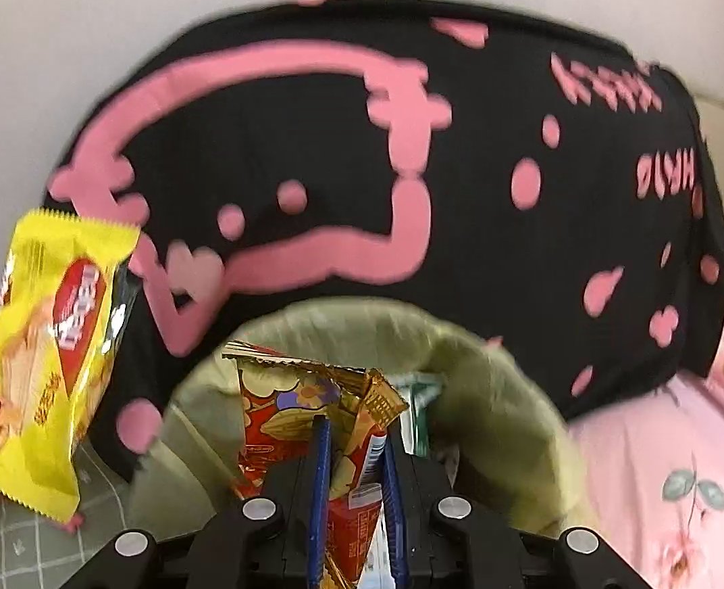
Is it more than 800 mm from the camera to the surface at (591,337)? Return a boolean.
false
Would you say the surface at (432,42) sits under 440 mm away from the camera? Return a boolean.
true
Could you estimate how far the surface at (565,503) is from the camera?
130 mm
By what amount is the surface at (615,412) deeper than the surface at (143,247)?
206 mm
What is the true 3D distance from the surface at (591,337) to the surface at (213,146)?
478 mm
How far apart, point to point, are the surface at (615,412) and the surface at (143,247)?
584 mm
